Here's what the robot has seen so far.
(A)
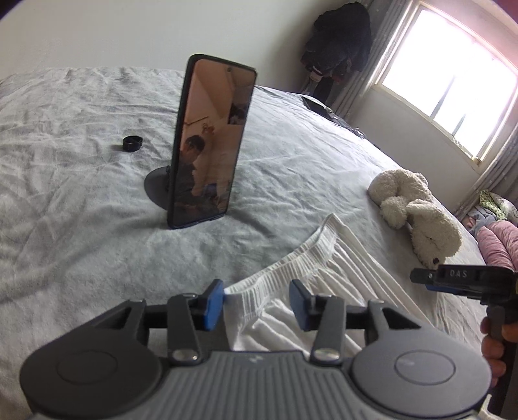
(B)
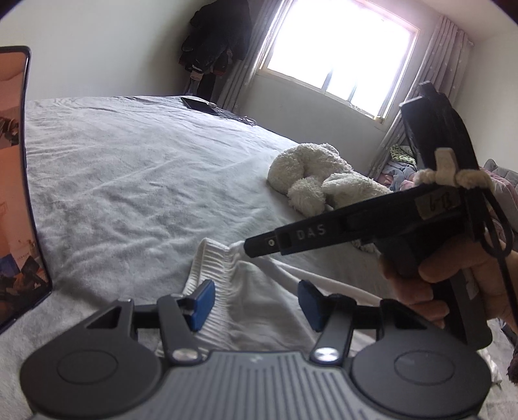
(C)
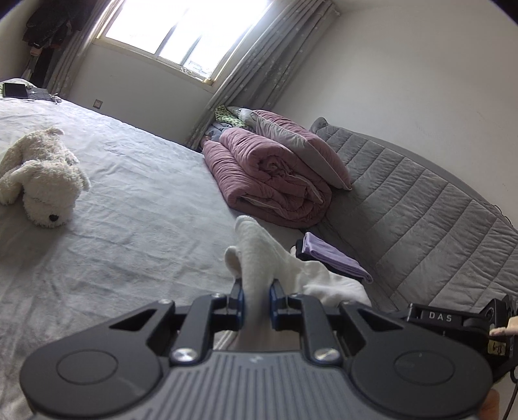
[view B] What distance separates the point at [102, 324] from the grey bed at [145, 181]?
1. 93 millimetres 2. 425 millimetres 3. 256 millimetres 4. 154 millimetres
3
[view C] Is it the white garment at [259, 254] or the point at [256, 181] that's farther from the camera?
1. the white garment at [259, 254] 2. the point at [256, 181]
2
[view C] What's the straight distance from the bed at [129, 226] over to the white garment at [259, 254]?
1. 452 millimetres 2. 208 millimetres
1
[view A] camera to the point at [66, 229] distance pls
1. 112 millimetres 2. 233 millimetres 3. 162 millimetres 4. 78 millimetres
3
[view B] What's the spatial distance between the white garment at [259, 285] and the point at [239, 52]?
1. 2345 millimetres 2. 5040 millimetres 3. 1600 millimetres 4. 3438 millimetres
1
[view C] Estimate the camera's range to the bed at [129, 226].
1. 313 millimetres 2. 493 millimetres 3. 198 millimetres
2
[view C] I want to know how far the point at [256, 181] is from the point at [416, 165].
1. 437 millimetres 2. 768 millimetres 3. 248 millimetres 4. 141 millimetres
2
